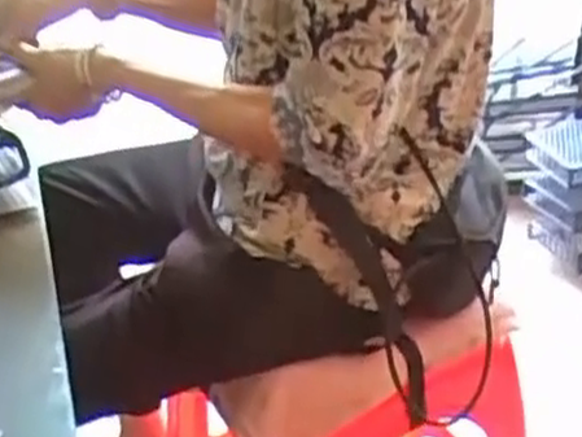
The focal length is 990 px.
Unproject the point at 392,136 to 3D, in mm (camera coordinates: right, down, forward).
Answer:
(85, -69, 836)

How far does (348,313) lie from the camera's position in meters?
0.94

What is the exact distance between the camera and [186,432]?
1.26 m

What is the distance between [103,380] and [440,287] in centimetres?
33.9

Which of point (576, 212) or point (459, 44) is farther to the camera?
point (576, 212)

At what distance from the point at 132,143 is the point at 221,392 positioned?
1.446ft

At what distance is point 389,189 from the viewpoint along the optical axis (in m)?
0.89

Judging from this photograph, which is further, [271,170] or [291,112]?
[271,170]

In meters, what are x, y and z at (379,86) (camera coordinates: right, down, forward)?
(0.069, -0.103, 0.776)

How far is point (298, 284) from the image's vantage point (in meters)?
0.93

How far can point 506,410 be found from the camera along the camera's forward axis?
1.09m

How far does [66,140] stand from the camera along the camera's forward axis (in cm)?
130.4

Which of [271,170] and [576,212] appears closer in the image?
[271,170]

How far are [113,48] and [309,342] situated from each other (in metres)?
0.45

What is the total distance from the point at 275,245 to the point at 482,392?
30.9 cm

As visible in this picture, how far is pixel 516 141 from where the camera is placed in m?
2.09

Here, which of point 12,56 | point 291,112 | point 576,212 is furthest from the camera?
point 576,212

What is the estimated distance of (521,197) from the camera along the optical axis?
2048 mm

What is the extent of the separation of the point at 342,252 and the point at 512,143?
1.31 metres

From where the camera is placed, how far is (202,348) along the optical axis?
969 millimetres

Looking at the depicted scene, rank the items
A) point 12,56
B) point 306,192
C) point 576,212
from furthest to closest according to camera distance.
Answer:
point 576,212 → point 12,56 → point 306,192

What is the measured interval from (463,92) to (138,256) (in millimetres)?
559

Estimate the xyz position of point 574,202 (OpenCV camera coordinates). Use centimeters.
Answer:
(54.4, -3.0, 189.9)
